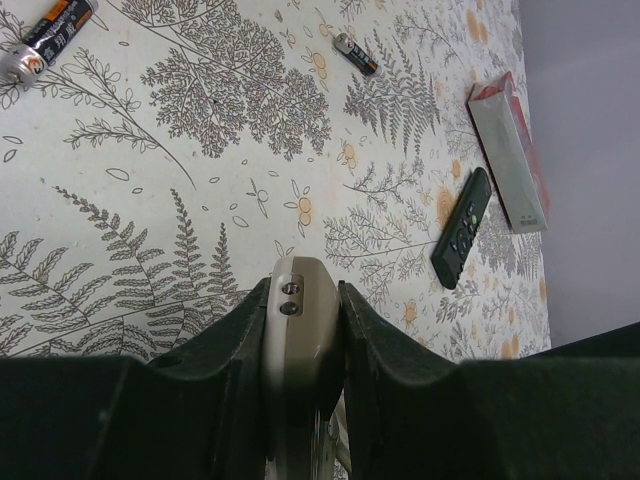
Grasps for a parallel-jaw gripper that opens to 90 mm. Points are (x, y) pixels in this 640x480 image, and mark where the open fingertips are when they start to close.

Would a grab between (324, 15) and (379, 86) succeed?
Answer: Yes

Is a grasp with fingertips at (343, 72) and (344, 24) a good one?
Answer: Yes

